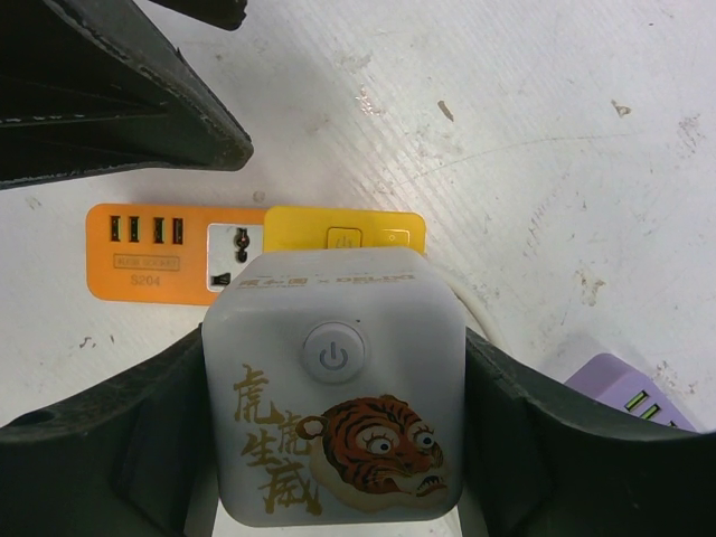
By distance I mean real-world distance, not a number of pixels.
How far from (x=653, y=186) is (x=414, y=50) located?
5.78 inches

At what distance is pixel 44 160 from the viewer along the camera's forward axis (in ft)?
0.381

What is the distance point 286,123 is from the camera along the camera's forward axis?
0.849 ft

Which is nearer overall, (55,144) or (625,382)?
(55,144)

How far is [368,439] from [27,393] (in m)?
0.262

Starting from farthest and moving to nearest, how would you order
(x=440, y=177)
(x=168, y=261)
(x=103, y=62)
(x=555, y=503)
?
(x=440, y=177) > (x=168, y=261) > (x=103, y=62) > (x=555, y=503)

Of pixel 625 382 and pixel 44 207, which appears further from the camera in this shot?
pixel 44 207

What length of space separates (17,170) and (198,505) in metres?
0.089

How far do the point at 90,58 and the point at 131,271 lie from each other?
0.517 ft

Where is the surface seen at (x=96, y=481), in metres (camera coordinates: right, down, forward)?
(-0.035, 0.029, 0.064)

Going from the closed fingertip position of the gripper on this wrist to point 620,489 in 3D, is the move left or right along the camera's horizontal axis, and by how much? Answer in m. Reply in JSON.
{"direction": "right", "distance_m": 0.034}

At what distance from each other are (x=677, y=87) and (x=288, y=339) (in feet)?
0.864

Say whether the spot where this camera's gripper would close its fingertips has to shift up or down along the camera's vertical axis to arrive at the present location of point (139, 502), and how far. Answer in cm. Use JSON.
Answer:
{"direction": "down", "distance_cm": 2.0}

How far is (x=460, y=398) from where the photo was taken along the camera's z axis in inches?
4.13

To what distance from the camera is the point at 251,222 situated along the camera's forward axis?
23.4 centimetres

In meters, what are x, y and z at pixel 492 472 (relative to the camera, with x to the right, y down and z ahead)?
(0.026, 0.039, 0.092)

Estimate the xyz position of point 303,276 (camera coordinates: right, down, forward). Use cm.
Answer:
(-1.2, 0.2, 11.0)

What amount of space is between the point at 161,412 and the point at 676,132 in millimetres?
284

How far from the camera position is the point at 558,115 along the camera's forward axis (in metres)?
0.258

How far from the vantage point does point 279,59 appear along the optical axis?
0.838ft

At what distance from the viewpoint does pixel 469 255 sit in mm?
266

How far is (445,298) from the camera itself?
0.102m

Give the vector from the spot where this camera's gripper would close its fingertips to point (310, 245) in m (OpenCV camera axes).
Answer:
(-0.011, -0.026, 0.026)

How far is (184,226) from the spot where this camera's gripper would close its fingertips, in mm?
122

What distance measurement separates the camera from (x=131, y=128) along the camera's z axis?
0.119 meters

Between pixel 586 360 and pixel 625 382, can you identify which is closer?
pixel 625 382

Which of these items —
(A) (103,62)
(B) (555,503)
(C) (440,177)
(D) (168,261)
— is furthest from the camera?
(C) (440,177)
